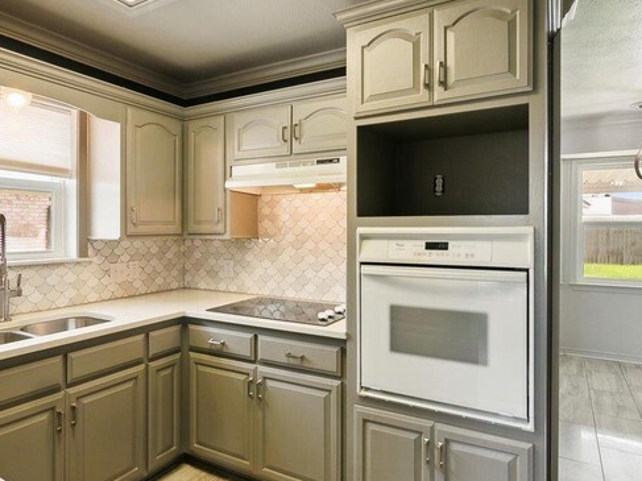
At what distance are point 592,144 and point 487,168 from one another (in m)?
3.25

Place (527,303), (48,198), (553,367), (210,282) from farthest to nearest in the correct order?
(210,282)
(48,198)
(553,367)
(527,303)

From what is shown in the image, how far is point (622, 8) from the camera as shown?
7.63 feet

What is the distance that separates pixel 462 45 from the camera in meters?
1.76

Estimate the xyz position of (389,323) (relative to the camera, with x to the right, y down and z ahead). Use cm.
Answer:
(29, 35, 193)

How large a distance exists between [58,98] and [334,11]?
4.82 feet

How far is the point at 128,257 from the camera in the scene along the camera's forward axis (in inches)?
116

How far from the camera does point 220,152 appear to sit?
2.84 m

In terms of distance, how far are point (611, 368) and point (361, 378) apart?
12.7ft

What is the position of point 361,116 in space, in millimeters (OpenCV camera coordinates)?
(180, -553, 1986)

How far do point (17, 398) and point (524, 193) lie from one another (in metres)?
2.37

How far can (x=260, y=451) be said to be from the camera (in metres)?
2.33

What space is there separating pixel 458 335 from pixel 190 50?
7.05ft

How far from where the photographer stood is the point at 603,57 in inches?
119

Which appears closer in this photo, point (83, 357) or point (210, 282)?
point (83, 357)

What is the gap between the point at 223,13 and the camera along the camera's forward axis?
7.09 ft

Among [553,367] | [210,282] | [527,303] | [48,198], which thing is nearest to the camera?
[527,303]

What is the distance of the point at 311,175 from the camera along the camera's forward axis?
7.92 ft

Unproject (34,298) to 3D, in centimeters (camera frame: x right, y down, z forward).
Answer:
(-159, 32, 243)

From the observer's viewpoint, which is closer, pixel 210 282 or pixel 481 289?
pixel 481 289

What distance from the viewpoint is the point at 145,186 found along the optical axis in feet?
8.95

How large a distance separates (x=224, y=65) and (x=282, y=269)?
4.55ft

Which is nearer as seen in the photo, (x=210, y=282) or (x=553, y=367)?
(x=553, y=367)
